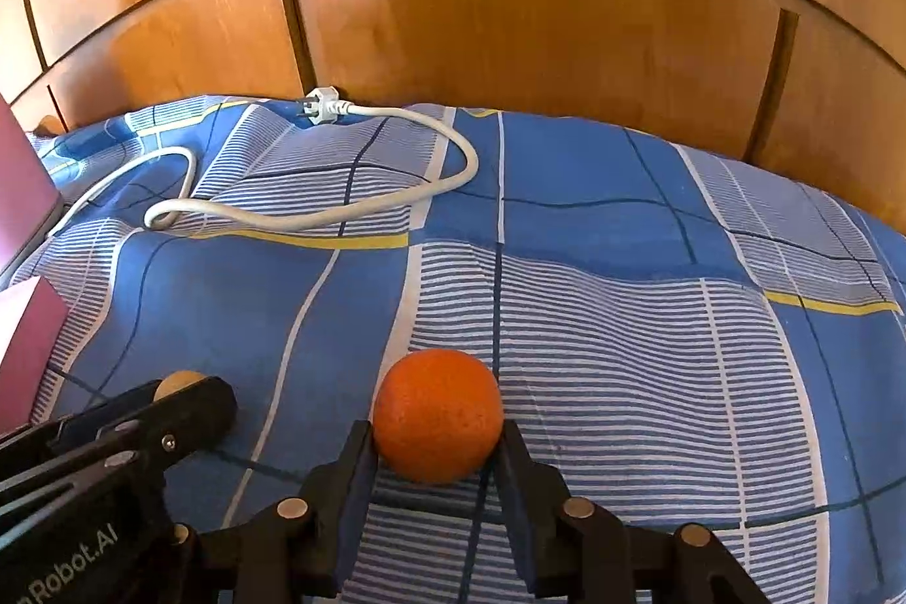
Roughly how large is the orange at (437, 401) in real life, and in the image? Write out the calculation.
Actual span ≈ 3.6 cm
Edge pixels: (437, 349), (437, 483)
Span in the image = 483 − 349 = 134 px
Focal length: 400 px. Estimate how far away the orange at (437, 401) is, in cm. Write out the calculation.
Depth = focal length × actual span ÷ span in the image = 400 × 3.6 ÷ 134 = 10.7 cm
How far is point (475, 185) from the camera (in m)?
0.198
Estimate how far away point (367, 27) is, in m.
0.237
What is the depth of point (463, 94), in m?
0.271
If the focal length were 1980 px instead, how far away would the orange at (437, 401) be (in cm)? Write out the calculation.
Depth = focal length × actual span ÷ span in the image = 1980 × 3.6 ÷ 134 = 53.2 cm
